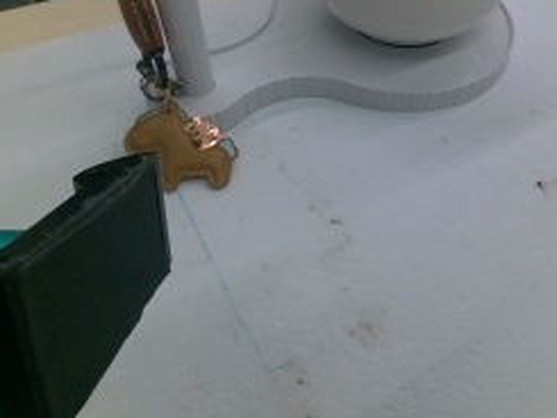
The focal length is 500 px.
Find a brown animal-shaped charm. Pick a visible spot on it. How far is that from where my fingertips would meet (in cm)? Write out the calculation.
Where the fingertips would meet: pixel (394, 178), depth ≈ 11.4 cm
Brown animal-shaped charm: pixel (180, 151), depth ≈ 25.3 cm
Forward = object depth − fingertip depth = 25.3 − 11.4 = 13.9 cm
Right of the fingertips ≈ -9.8 cm
Down from the fingertips ≈ -0.5 cm
Total distance = √(forward² + right² + down²) = √(13.9² + (-9.8)² + (-0.5)²) = 17.0 cm
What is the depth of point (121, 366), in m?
0.19
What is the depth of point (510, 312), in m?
0.22
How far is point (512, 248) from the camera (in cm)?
24.2
